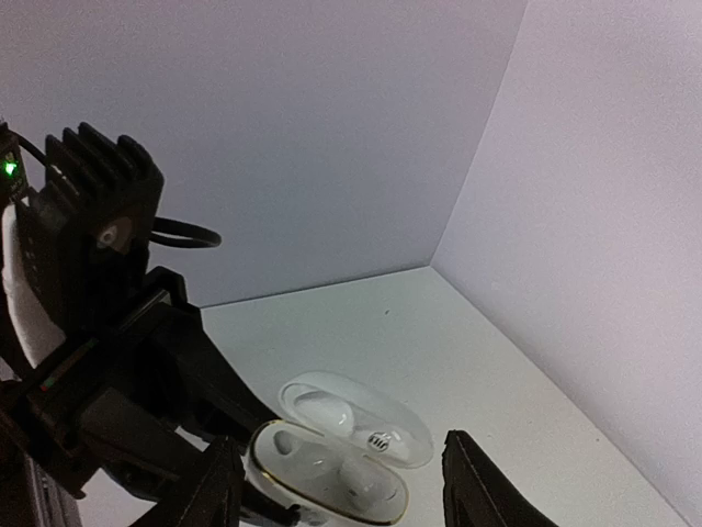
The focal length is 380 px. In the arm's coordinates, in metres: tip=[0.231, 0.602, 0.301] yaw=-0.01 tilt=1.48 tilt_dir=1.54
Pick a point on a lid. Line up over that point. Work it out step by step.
Lid: pixel (335, 405)
Spot straight below the gripper: (327, 481)
Error right in the picture ≈ 0.000 m
Error up in the picture ≈ 0.021 m
Picture right, in the arm's axes = (cos(yaw), sin(yaw)) = (cos(-0.01), sin(-0.01)) = (1.000, -0.010)
Picture up, in the arm's axes = (-sin(yaw), cos(yaw)) = (0.010, 1.000)
Move = error right × picture right + error up × picture up = 0.000 × (1.000, -0.010) + 0.021 × (0.010, 1.000) = (0.000, 0.021) m
New position = tip + move = (0.231, 0.602) + (0.000, 0.021) = (0.231, 0.623) m
Distance to move = √(0.000² + 0.021²) = 0.021 m
Lined up already (within 0.02 m)? 0.021 ≥ 0.02, so no
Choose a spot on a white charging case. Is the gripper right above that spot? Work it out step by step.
White charging case: pixel (354, 433)
Spot straight below the gripper: (327, 481)
Error right in the picture ≈ 0.007 m
Error up in the picture ≈ 0.015 m
Picture right, in the arm's axes = (cos(yaw), sin(yaw)) = (cos(-0.01), sin(-0.01)) = (1.000, -0.010)
Picture up, in the arm's axes = (-sin(yaw), cos(yaw)) = (0.010, 1.000)
Move = error right × picture right + error up × picture up = 0.007 × (1.000, -0.010) + 0.015 × (0.010, 1.000) = (0.007, 0.015) m
New position = tip + move = (0.231, 0.602) + (0.007, 0.015) = (0.238, 0.617) m
Distance to move = √(0.007² + 0.015²) = 0.017 m
Lined up (within 0.02 m)? 0.017 < 0.02, so yes
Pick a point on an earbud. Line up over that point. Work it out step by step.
Earbud: pixel (369, 483)
Spot straight below the gripper: (327, 481)
Error right in the picture ≈ 0.013 m
Error up in the picture ≈ 0.000 m
Picture right, in the arm's axes = (cos(yaw), sin(yaw)) = (cos(-0.01), sin(-0.01)) = (1.000, -0.010)
Picture up, in the arm's axes = (-sin(yaw), cos(yaw)) = (0.010, 1.000)
Move = error right × picture right + error up × picture up = 0.013 × (1.000, -0.010) + 0.000 × (0.010, 1.000) = (0.013, 0.000) m
New position = tip + move = (0.231, 0.602) + (0.013, 0.000) = (0.244, 0.602) m
Distance to move = √(0.013² + 0.000²) = 0.013 m
Lined up already (within 0.02 m)? 0.013 < 0.02, so yes
